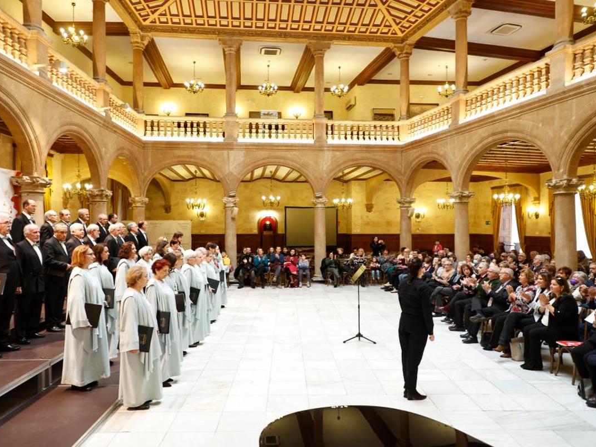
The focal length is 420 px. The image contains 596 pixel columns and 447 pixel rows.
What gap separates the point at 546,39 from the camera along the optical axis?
581 inches

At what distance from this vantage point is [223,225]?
21415 millimetres

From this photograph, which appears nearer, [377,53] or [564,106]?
[564,106]

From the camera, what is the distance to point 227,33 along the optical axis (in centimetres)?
1452

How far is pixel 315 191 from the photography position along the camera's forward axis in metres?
15.2

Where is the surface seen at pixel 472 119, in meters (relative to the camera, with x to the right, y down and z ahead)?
(4.85, -2.89, 11.63)

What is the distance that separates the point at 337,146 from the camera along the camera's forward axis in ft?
49.8

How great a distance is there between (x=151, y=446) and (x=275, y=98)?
18.0 meters

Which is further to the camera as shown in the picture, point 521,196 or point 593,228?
point 521,196

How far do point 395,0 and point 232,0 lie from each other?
500cm

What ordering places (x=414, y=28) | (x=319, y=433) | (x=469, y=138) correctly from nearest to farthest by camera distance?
(x=319, y=433), (x=469, y=138), (x=414, y=28)

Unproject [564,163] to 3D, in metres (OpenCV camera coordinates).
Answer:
(5.66, -1.27, 8.91)

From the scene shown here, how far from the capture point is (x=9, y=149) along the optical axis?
1142cm

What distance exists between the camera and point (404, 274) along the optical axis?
42.9ft

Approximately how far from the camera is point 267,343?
7.49 m

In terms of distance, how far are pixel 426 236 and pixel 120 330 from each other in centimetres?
1924

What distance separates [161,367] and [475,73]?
1846 cm

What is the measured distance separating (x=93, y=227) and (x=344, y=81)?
1505 cm

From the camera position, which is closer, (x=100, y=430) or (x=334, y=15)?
(x=100, y=430)

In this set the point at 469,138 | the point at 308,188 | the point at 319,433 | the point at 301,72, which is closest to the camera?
the point at 319,433

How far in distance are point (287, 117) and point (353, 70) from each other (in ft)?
12.6

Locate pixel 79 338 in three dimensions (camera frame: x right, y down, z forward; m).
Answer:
(-2.52, 1.33, 4.79)

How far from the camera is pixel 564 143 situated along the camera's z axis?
29.1 feet
